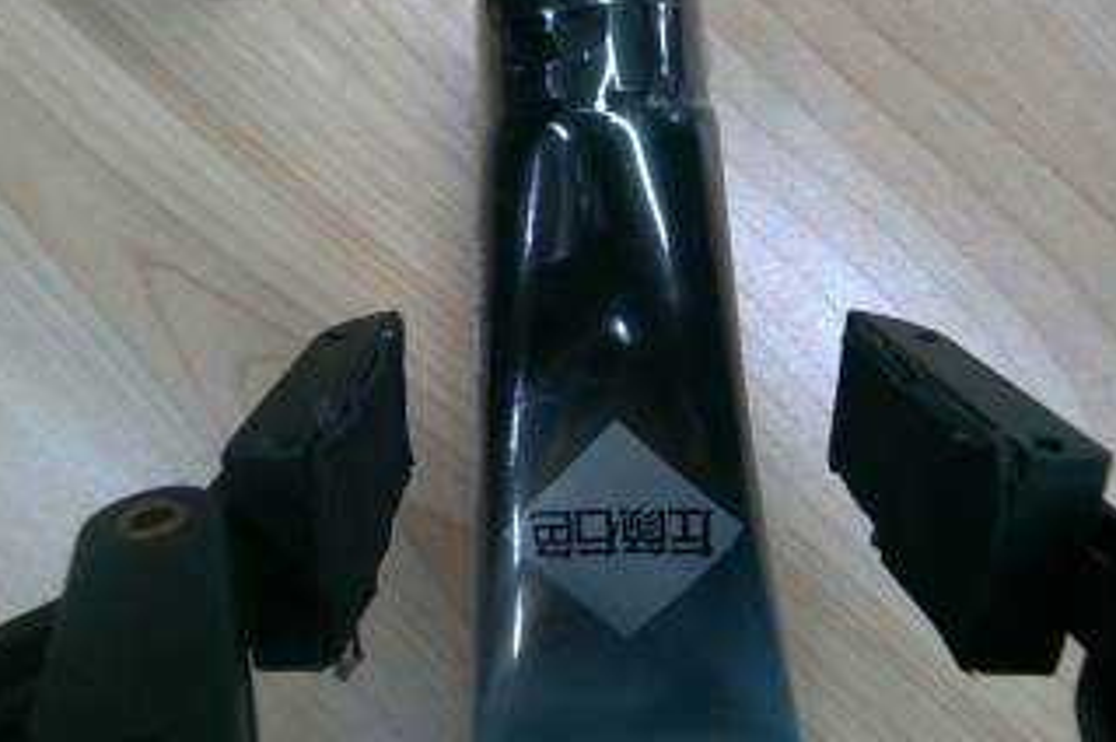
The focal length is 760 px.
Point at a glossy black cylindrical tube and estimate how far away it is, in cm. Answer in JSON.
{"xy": [631, 645], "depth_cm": 10.8}
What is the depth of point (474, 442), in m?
0.148
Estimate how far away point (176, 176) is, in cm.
15.0
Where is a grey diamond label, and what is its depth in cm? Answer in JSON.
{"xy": [620, 530], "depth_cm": 10.9}
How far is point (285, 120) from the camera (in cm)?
15.1
